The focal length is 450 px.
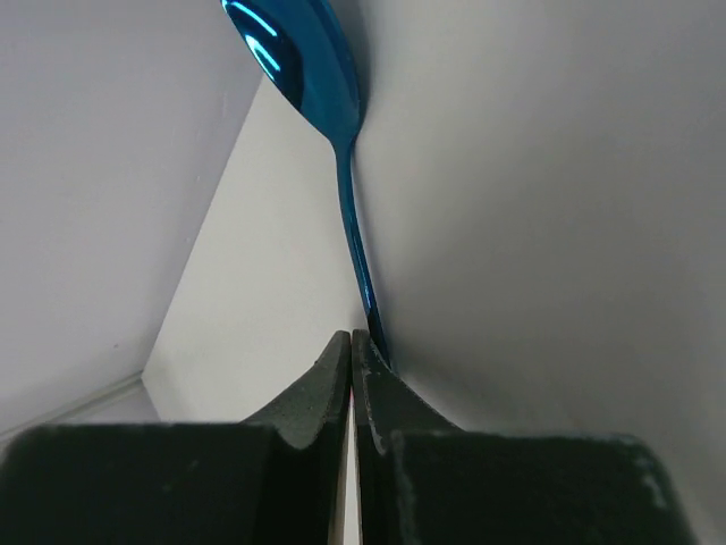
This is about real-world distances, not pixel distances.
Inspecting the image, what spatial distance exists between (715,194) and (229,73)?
0.14 metres

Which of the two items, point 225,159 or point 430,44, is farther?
point 225,159

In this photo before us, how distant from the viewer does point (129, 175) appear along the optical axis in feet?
0.56

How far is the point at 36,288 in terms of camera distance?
22.5 cm

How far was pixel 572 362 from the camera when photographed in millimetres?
89

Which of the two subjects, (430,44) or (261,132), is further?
(261,132)

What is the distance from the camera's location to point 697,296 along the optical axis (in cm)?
6.8

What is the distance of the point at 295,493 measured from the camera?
43mm

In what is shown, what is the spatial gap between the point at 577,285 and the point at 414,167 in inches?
1.75

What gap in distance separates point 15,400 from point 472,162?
0.54m

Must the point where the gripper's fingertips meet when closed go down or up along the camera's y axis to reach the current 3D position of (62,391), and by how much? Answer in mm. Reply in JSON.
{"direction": "down", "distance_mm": 122}

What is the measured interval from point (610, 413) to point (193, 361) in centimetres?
33.8

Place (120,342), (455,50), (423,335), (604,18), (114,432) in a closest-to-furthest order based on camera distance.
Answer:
(114,432) → (604,18) → (455,50) → (423,335) → (120,342)

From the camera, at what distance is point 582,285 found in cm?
8.2

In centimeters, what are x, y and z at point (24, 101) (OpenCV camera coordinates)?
(-8.7, -4.5, 11.3)

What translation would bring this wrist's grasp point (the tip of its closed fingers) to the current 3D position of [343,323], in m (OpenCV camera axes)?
(-0.003, -0.004, 0.005)

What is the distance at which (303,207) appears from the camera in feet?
0.49

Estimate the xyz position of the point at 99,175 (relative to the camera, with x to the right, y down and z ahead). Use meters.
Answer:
(-0.096, -0.037, 0.160)

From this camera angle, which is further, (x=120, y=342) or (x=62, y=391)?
(x=62, y=391)

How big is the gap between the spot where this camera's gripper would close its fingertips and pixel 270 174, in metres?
0.06

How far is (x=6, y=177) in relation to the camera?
5.36 inches

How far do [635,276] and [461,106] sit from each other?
4.5 cm

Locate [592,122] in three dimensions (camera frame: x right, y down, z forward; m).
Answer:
(0.037, -0.025, 0.071)

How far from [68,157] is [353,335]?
4.27 inches

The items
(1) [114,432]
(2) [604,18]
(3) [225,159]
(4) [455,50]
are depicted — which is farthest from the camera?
(3) [225,159]

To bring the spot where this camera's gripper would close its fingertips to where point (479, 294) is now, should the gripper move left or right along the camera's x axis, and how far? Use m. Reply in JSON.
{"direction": "right", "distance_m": 0.030}

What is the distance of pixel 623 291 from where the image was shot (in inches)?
3.01
